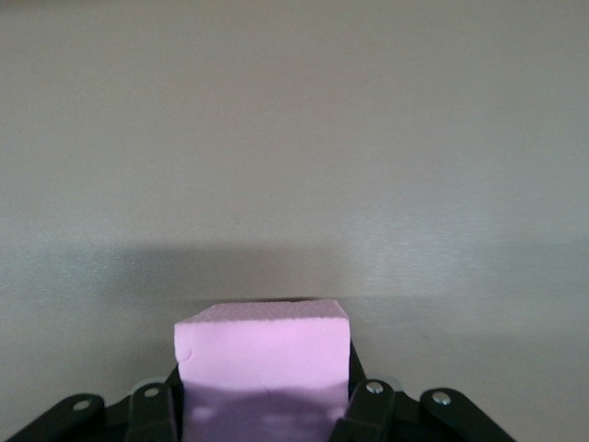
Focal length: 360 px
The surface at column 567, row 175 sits 21.0 cm from the camera.
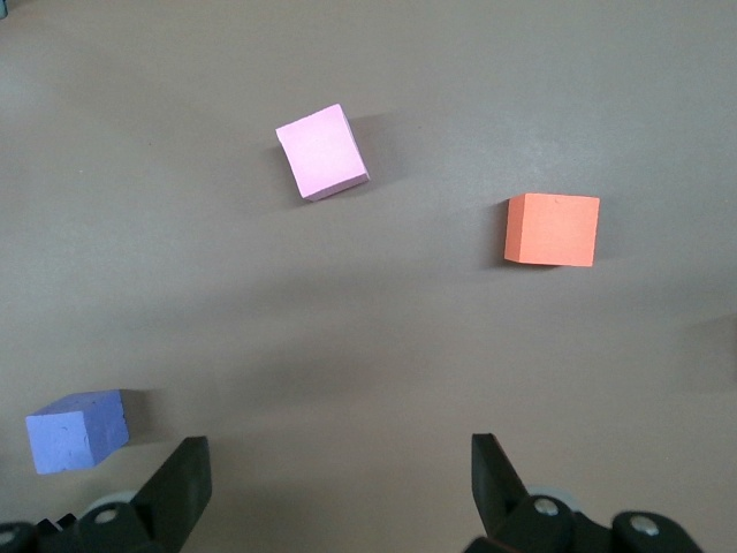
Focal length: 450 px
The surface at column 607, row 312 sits 43.6 cm from the camera.
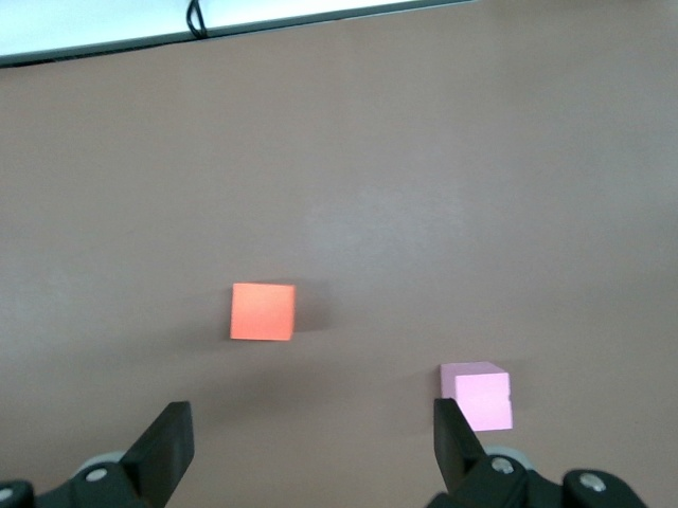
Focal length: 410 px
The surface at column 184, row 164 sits 49.9 cm from the camera.
